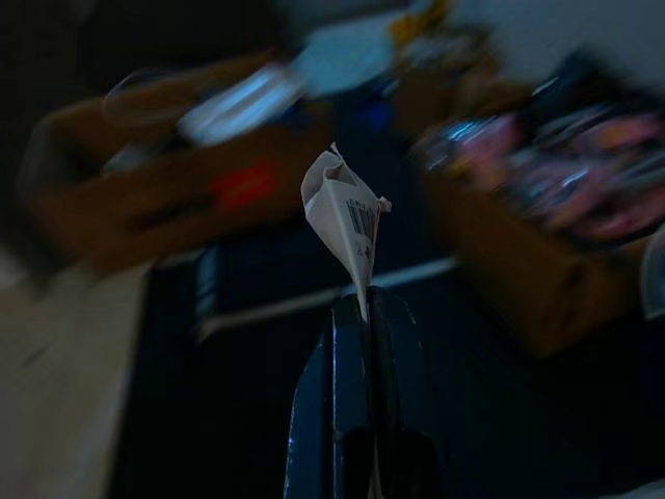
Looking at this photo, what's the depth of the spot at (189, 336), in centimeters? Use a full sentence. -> The spot at (189, 336) sits 112.2 cm from the camera.
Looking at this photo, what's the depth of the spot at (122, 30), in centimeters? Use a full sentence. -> The spot at (122, 30) sits 88.8 cm from the camera.
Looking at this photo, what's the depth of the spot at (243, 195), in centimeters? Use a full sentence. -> The spot at (243, 195) sits 73.3 cm from the camera.
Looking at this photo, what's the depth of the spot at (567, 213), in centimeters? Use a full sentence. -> The spot at (567, 213) sits 72.7 cm from the camera.
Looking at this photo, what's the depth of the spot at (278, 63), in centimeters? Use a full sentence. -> The spot at (278, 63) sits 88.5 cm from the camera.
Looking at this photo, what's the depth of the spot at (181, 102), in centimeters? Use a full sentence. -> The spot at (181, 102) sits 89.2 cm from the camera.
